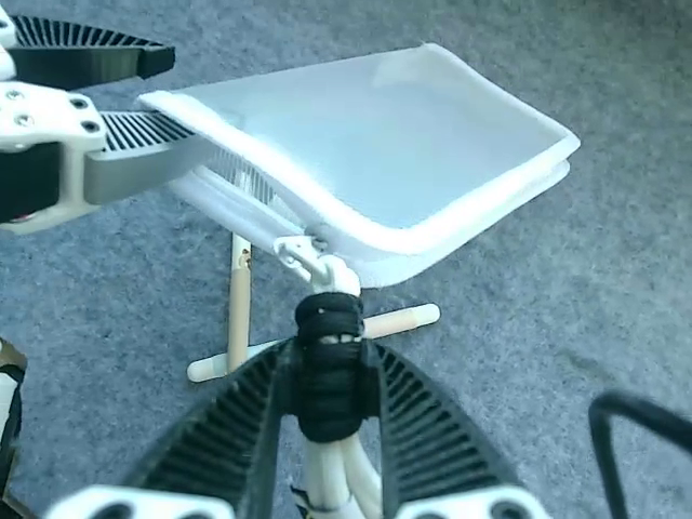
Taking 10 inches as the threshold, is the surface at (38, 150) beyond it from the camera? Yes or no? no
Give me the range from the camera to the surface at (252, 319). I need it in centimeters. 27.6 centimeters
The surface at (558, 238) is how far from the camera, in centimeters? 30.9 centimeters
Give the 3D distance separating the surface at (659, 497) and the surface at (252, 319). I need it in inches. 9.7 inches
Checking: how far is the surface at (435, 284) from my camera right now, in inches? 11.5 inches
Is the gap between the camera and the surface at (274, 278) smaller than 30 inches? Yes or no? yes
